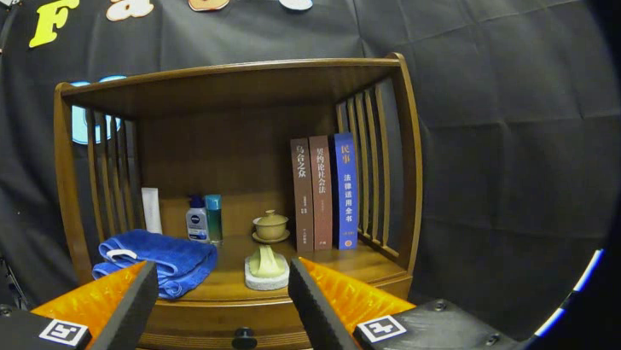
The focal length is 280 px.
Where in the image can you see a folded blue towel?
(157,259)

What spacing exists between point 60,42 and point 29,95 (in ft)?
1.125

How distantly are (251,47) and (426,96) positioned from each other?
0.762 m

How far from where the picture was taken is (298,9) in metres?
1.118

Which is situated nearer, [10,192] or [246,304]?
[246,304]

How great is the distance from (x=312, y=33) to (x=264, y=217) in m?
0.979

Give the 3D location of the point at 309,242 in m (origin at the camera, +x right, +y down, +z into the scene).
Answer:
(0.003, 0.159, 0.571)

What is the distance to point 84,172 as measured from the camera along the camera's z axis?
2.623 feet

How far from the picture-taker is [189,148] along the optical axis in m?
0.659

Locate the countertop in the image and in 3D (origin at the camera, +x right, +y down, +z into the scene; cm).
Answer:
[353,264], at (8.9, 18.7, 49.7)

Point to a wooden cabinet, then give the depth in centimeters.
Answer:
(238, 174), 69.1 centimeters

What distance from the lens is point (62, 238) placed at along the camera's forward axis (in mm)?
833

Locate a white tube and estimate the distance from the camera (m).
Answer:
(151,210), 0.581 m

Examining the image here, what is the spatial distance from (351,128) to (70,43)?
1305mm

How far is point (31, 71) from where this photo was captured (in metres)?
0.713

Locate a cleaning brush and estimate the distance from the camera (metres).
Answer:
[266,268], 0.417 metres

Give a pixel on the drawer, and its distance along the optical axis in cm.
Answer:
(229, 328), 35.8 cm

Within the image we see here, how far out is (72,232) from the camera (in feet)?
1.002

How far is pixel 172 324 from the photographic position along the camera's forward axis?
338 millimetres

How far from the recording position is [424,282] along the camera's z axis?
3.296 ft

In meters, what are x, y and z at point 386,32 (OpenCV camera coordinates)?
(0.402, -0.706, 1.097)

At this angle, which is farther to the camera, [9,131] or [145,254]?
[9,131]

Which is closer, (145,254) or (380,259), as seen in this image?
(145,254)
